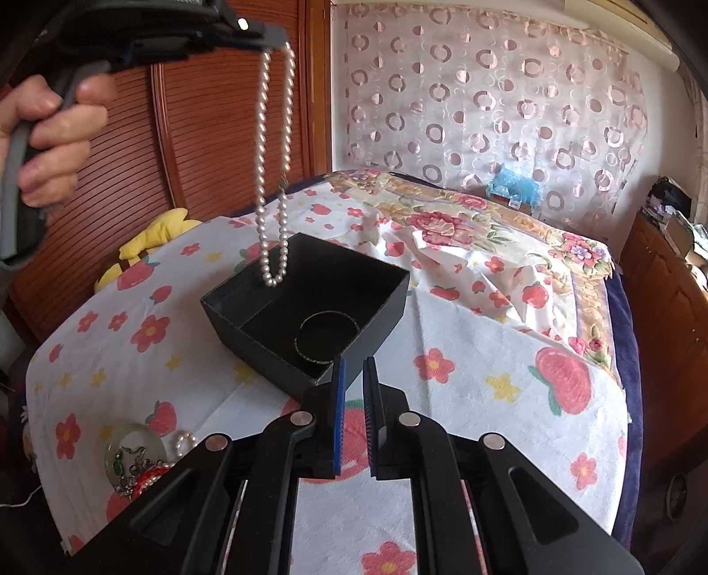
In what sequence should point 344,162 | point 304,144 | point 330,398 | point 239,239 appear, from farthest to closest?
1. point 344,162
2. point 304,144
3. point 239,239
4. point 330,398

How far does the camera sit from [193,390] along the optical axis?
7.78 inches

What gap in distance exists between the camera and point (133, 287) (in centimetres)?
30.4

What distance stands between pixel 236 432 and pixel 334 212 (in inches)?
36.31

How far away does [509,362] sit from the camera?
0.713ft

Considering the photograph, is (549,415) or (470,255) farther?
(470,255)

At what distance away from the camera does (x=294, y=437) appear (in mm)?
70

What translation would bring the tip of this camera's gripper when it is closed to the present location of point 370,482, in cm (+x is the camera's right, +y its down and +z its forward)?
(1.1, 8.5, 2.2)

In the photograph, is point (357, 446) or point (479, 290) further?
point (479, 290)

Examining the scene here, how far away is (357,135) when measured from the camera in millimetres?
1927

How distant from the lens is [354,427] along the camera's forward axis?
0.182m

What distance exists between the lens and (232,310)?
235 millimetres

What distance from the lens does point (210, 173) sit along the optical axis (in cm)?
82.3

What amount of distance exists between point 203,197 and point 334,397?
1008 mm

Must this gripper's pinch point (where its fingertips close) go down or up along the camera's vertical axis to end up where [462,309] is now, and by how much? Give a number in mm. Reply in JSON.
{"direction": "up", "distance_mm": 25}

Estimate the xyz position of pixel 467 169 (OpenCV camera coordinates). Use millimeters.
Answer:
(826, -925, 1673)

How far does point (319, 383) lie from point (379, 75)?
2.183 metres

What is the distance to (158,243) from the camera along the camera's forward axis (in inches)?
21.01

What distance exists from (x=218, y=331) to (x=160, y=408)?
3.61 inches

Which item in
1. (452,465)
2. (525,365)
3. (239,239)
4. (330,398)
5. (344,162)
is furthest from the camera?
(344,162)

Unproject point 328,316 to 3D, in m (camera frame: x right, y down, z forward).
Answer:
(-0.023, 0.016, 0.251)

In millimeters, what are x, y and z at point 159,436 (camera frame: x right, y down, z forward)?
(-160, 114, 161)

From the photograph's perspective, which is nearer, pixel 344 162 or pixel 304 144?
pixel 304 144

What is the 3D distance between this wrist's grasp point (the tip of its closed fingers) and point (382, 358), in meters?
0.103

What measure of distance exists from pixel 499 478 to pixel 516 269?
823 millimetres

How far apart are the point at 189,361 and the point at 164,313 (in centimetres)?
9.2

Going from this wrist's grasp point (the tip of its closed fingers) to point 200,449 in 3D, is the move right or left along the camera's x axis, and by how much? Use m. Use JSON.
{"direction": "left", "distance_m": 0.044}
